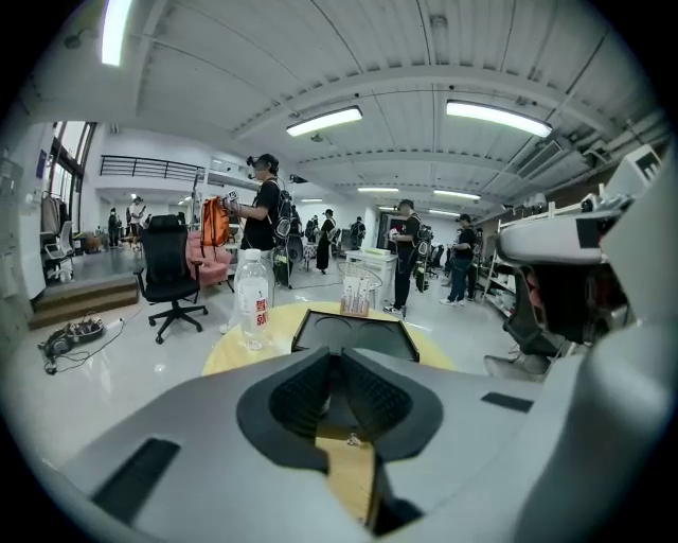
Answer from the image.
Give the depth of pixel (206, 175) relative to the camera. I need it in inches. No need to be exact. about 71 inches
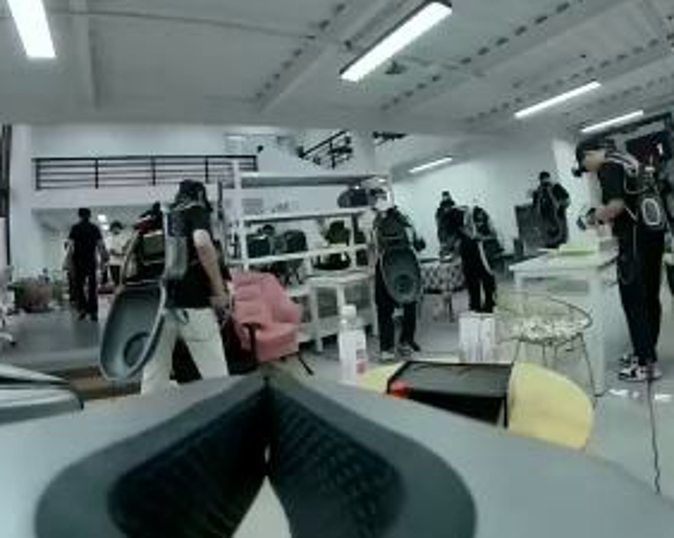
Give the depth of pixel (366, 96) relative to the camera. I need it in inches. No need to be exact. about 170 inches
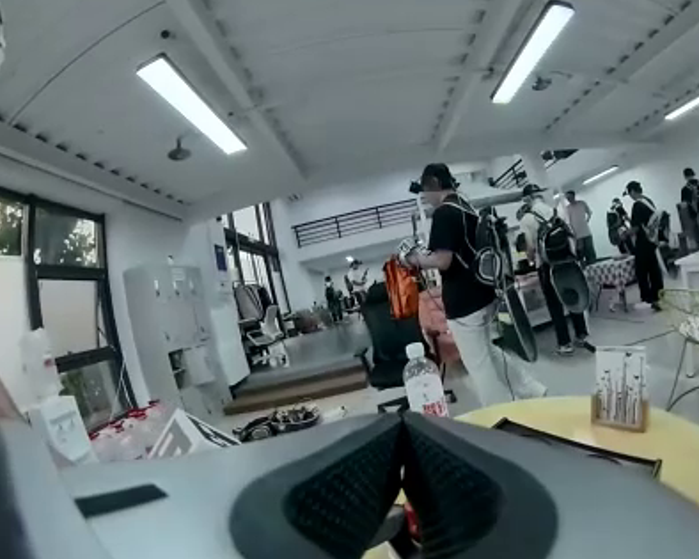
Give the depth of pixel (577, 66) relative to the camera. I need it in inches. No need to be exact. about 70 inches
